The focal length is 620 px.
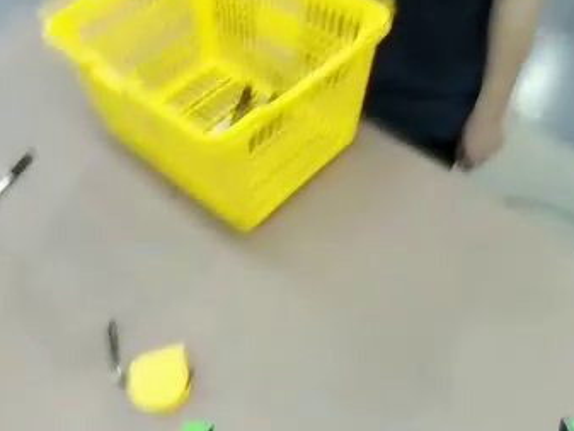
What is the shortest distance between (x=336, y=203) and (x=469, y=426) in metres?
0.299

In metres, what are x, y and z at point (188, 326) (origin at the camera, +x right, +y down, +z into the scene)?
(-0.106, 0.115, 0.640)

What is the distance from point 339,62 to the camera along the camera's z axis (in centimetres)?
57.7

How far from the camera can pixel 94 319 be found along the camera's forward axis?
65.8cm

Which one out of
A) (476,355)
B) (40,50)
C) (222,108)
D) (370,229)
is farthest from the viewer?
(40,50)

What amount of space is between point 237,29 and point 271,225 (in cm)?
29.2

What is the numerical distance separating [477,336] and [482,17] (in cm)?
49.2

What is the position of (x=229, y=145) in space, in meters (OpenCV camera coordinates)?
(-0.051, -0.061, 0.537)

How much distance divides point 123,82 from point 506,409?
49.4cm

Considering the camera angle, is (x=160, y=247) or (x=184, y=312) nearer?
(x=184, y=312)

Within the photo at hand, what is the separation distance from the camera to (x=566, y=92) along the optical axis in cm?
213.8

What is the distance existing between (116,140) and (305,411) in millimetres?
461

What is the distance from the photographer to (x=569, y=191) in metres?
1.851

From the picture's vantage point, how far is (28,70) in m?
0.961

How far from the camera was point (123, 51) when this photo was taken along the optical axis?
0.783m

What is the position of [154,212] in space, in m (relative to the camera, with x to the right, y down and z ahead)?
(-0.162, -0.005, 0.740)

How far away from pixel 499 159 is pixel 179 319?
1.573 metres

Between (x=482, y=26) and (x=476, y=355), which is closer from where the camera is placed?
(x=476, y=355)

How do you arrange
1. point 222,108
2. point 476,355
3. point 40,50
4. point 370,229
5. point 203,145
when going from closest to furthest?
point 203,145
point 476,355
point 370,229
point 222,108
point 40,50

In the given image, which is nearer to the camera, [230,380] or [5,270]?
[230,380]

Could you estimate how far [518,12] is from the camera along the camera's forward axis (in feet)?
2.632

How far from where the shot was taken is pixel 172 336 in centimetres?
63.5

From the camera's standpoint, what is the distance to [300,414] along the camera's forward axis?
56.6 centimetres
